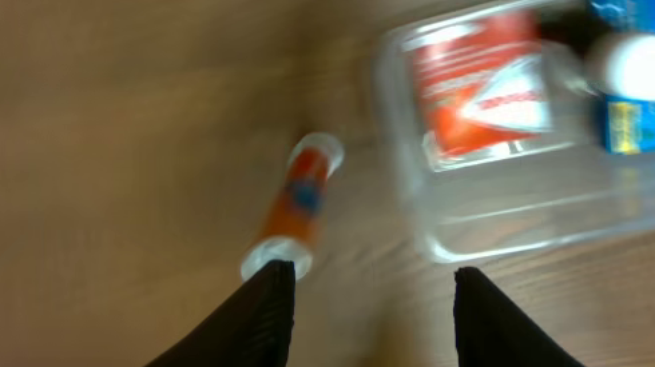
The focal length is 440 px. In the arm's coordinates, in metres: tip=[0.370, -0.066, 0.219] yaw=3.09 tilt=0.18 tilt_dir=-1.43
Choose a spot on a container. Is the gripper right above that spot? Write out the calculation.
Container: at (538, 194)
Going straight down, the gripper lands at: (382, 88)
Offset right in the image ≈ 0.121 m
Offset up in the image ≈ -0.080 m
Image right, in the arm's axes = (cos(yaw), sin(yaw)) = (cos(3.09), sin(3.09)) = (-0.999, 0.052)
Image up, in the arm's axes = (-sin(yaw), cos(yaw)) = (-0.052, -0.999)
Move = offset right × image right + offset up × image up = 0.121 × (-0.999, 0.052) + (-0.080) × (-0.052, -0.999) = (-0.117, 0.086) m
New position = tip + move = (0.370, -0.066) + (-0.117, 0.086) = (0.253, 0.020) m
Length of the move = √((-0.117)² + 0.086²) = 0.145 m
Lined up (within 0.02 m)? 0.145 ≥ 0.02, so no
